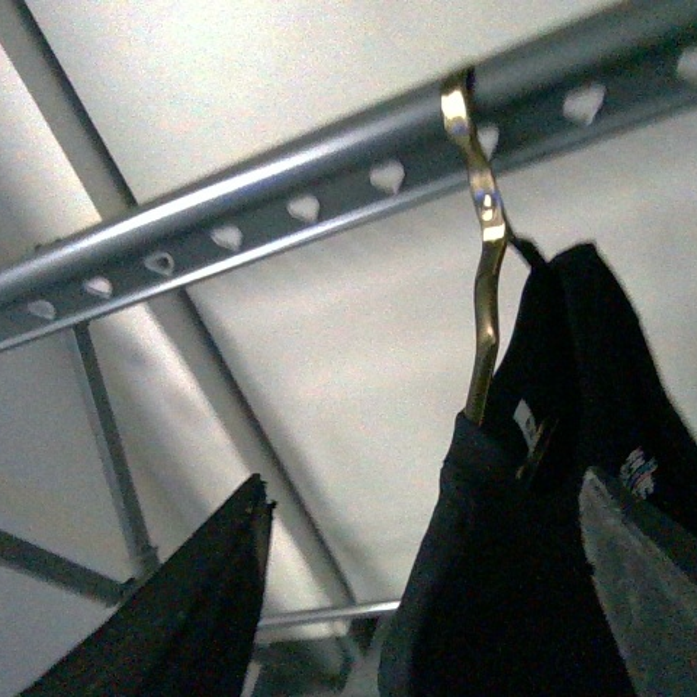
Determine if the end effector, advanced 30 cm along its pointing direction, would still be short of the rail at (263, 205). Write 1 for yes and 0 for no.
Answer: 0
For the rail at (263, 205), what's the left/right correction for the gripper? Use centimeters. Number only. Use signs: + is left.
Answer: 6.4
